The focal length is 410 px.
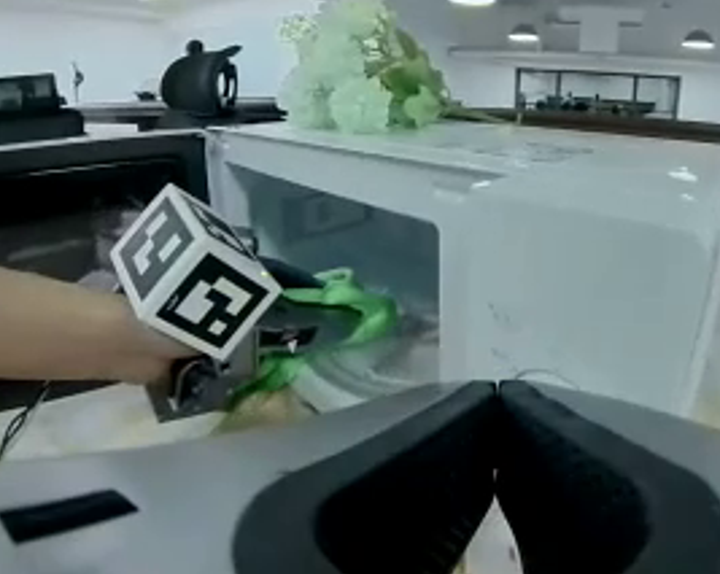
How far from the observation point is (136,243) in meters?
0.28

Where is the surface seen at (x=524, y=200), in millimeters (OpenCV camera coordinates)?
(52, -27, 120)

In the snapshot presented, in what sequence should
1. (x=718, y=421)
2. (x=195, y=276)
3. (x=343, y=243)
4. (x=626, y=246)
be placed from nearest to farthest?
(x=626, y=246) < (x=195, y=276) < (x=718, y=421) < (x=343, y=243)

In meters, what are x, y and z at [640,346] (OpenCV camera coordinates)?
(0.082, 0.022, 0.106)

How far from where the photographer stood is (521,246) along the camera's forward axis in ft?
0.42

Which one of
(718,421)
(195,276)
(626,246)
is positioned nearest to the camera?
(626,246)

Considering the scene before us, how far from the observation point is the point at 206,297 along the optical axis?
271 mm

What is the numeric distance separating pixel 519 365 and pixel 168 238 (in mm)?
224

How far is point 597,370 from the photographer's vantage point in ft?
0.40

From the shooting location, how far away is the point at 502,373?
15.5 centimetres

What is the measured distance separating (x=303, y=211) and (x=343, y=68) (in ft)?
0.84

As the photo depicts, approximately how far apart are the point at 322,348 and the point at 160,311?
15.1cm

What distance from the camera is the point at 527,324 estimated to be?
13.7cm

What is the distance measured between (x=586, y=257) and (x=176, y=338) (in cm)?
25.0

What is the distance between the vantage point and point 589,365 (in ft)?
0.40

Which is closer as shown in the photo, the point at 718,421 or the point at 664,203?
the point at 664,203

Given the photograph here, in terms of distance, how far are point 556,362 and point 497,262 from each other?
0.136ft

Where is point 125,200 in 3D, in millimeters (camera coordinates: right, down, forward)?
(-235, -74, 400)

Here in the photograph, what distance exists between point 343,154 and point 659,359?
20.0cm

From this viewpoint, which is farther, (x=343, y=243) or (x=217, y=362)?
(x=343, y=243)

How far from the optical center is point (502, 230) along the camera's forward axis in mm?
131

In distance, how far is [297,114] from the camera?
339mm

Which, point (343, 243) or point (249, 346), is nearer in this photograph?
point (249, 346)
